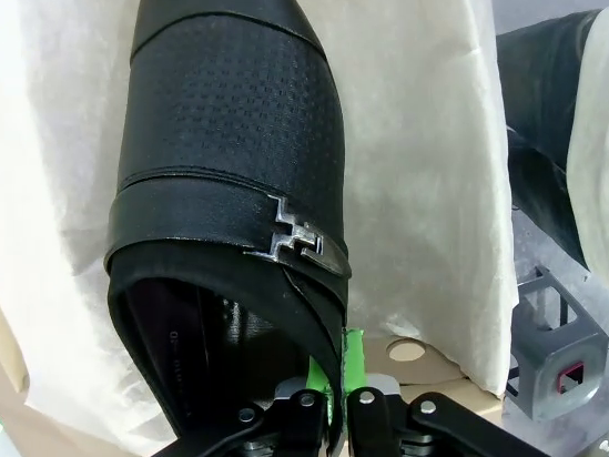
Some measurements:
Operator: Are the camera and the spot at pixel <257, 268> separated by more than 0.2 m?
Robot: no
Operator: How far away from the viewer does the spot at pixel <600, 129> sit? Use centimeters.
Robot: about 28.1 cm
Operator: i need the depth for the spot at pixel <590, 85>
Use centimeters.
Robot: about 29.5 cm
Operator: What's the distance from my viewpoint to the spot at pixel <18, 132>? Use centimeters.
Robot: about 16.7 cm
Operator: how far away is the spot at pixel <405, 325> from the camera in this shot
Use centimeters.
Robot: about 29.4 cm
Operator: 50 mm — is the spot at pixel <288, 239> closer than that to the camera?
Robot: no
